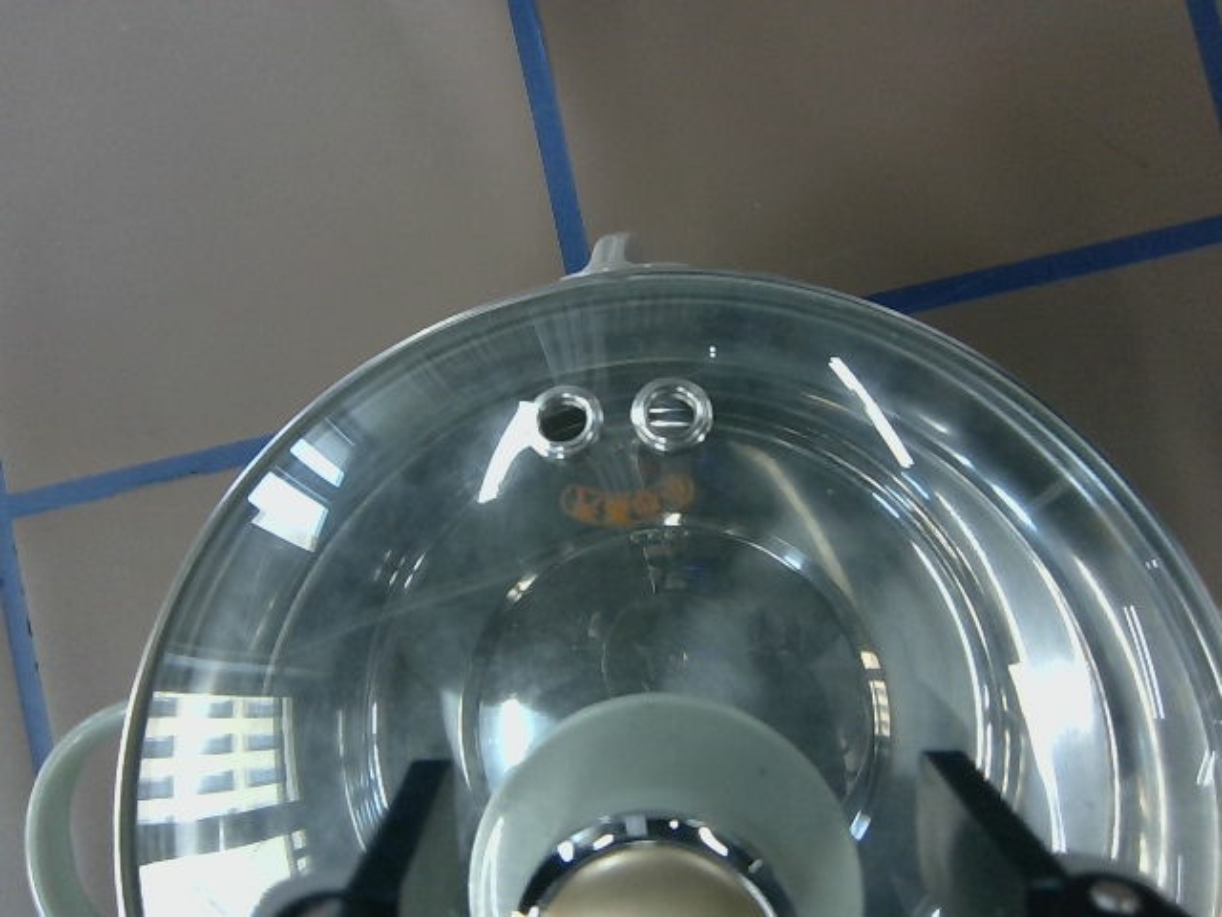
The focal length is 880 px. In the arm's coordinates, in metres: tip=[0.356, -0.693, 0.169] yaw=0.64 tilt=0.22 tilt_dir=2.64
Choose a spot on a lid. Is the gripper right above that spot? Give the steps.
Lid: at (613, 430)
Where the gripper would land: (682, 784)
Offset right in the image: about -0.016 m
Offset up in the image: about 0.072 m
Image right, in the arm's axes = (cos(yaw), sin(yaw)) = (cos(0.64), sin(0.64)) = (0.802, 0.597)
Image up, in the arm's axes = (-sin(yaw), cos(yaw)) = (-0.597, 0.802)
Move = offset right * image right + offset up * image up = -0.016 * (0.802, 0.597) + 0.072 * (-0.597, 0.802) = (-0.056, 0.048) m
New position = tip + move = (0.356, -0.693) + (-0.056, 0.048) = (0.300, -0.645) m
Length of the move = sqrt((-0.056)^2 + 0.048^2) = 0.074 m
Lined up (within 0.02 m)? 0.074 >= 0.02, so no
